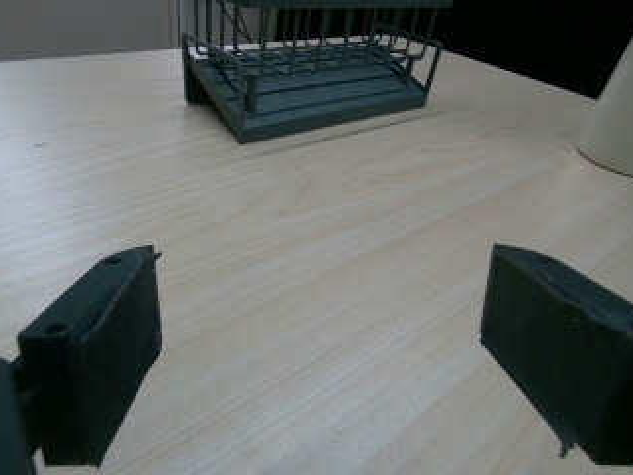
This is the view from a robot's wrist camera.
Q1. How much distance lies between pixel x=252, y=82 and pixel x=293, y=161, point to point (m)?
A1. 0.071

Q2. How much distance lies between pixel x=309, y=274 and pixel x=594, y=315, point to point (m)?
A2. 0.158

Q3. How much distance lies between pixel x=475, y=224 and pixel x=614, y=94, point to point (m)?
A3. 0.206

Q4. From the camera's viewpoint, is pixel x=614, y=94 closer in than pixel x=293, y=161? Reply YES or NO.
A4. NO

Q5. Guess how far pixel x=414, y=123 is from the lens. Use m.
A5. 0.418

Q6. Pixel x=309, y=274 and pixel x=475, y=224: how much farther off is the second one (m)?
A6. 0.064

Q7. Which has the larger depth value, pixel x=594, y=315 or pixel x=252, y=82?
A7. pixel x=252, y=82

